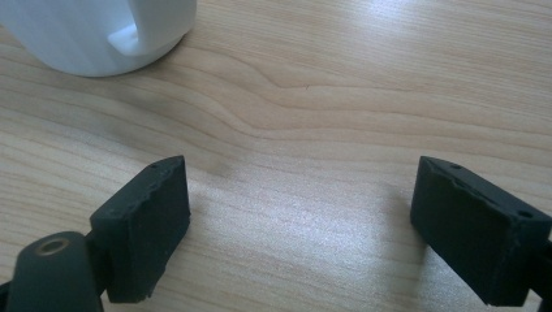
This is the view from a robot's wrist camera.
Find out if point 369,245 is farther than 5.5 in from the camera
(yes/no)
=> no
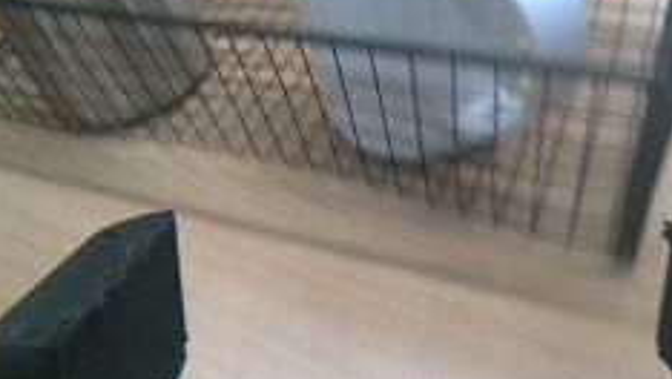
Find out if point 50,265 is farther than 4.6 in from the camera
(yes/no)
=> yes
